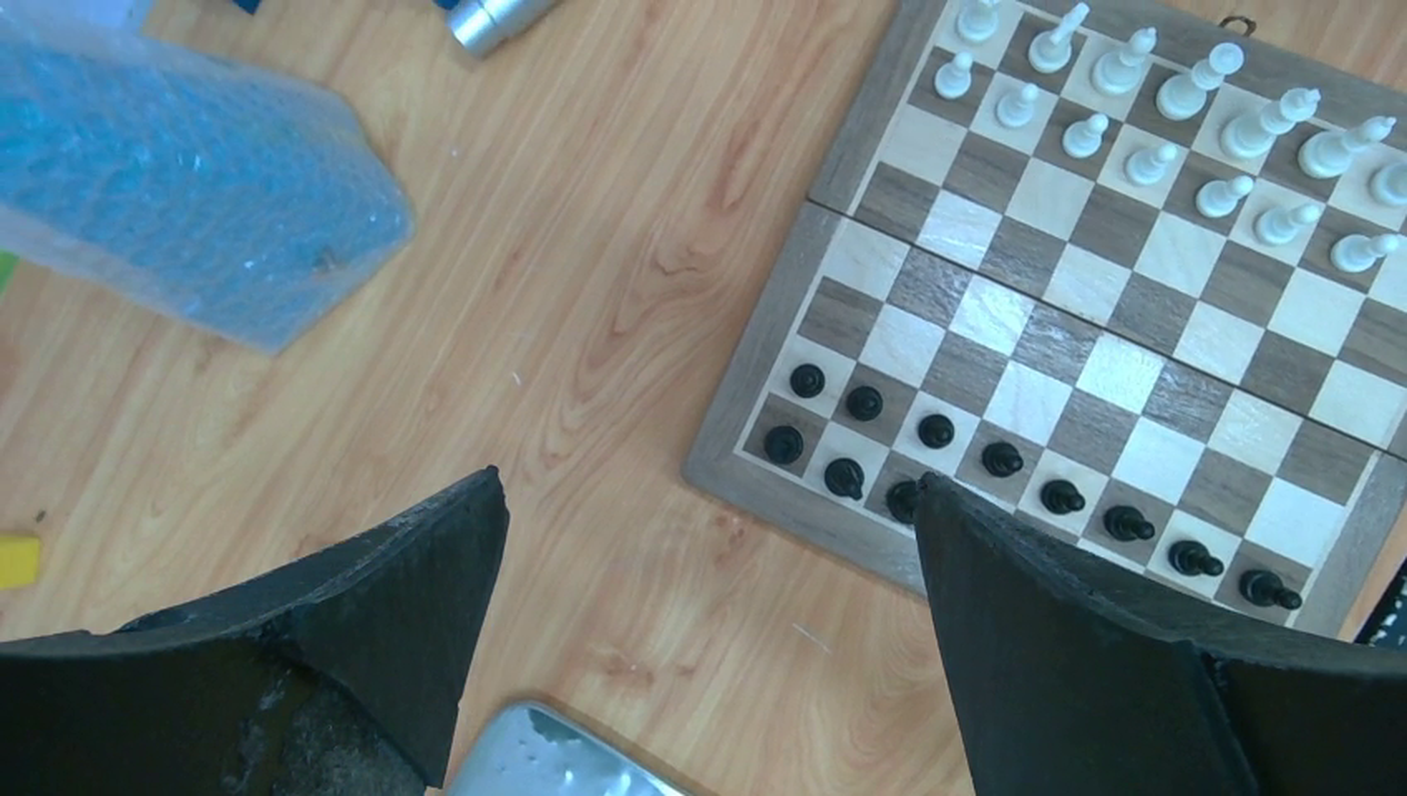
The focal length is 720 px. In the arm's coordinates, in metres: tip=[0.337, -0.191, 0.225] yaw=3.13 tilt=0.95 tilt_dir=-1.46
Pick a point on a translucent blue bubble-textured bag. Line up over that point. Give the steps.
Translucent blue bubble-textured bag: pixel (203, 191)
Spot straight below the gripper: (773, 464)
Offset right in the picture ≈ -0.211 m
Offset up in the picture ≈ 0.102 m
Picture right, in the arm's axes = (cos(yaw), sin(yaw)) = (cos(3.13), sin(3.13)) = (-1.000, 0.012)
Picture up, in the arm's axes = (-sin(yaw), cos(yaw)) = (-0.012, -1.000)
Move = offset right * picture right + offset up * picture up = -0.211 * (-1.000, 0.012) + 0.102 * (-0.012, -1.000) = (0.210, -0.105) m
Target = tip + move = (0.337, -0.191) + (0.210, -0.105) = (0.547, -0.296) m
Length of the move = sqrt(0.210^2 + (-0.105)^2) = 0.235 m
Lined up to begin with (within 0.02 m)? 0.235 >= 0.02, so no
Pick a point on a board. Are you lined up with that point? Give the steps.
Board: pixel (1012, 289)
Spot straight below the gripper: (773, 464)
Offset right in the picture ≈ 0.107 m
Offset up in the picture ≈ 0.080 m
Picture right, in the arm's axes = (cos(yaw), sin(yaw)) = (cos(3.13), sin(3.13)) = (-1.000, 0.012)
Picture up, in the arm's axes = (-sin(yaw), cos(yaw)) = (-0.012, -1.000)
Move = offset right * picture right + offset up * picture up = 0.107 * (-1.000, 0.012) + 0.080 * (-0.012, -1.000) = (-0.108, -0.079) m
Target = tip + move = (0.337, -0.191) + (-0.108, -0.079) = (0.229, -0.270) m
Length of the move = sqrt((-0.108)^2 + (-0.079)^2) = 0.134 m
Lined up (within 0.02 m)? 0.134 >= 0.02, so no
